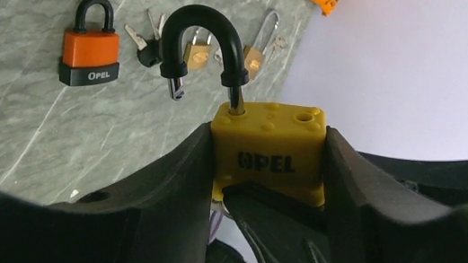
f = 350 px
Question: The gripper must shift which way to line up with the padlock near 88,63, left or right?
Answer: left

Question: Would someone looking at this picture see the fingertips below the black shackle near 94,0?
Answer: yes

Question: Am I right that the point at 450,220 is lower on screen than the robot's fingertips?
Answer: yes

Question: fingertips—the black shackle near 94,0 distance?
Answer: about 8.4 inches

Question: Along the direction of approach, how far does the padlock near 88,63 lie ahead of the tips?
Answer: about 4.4 inches

